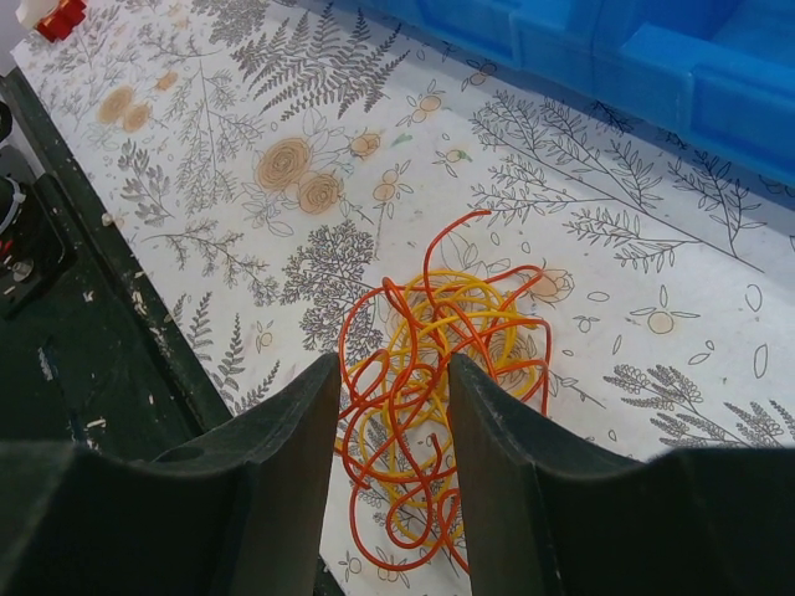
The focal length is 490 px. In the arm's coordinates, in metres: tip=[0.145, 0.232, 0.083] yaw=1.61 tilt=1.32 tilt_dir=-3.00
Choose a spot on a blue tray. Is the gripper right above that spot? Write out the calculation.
Blue tray: pixel (699, 67)
Spot straight below the gripper: (456, 412)
Offset right in the image ≈ 0.107 m
Offset up in the image ≈ 0.099 m
Image right, in the arm's axes = (cos(yaw), sin(yaw)) = (cos(1.61), sin(1.61)) = (-0.039, 0.999)
Image up, in the arm's axes = (-sin(yaw), cos(yaw)) = (-0.999, -0.039)
Move = offset right * image right + offset up * image up = 0.107 * (-0.039, 0.999) + 0.099 * (-0.999, -0.039) = (-0.103, 0.103) m
Goal = tip + move = (0.145, 0.232) + (-0.103, 0.103) = (0.042, 0.335) m
Length of the move = sqrt((-0.103)^2 + 0.103^2) = 0.146 m
Lined up (within 0.02 m)? 0.146 >= 0.02, so no
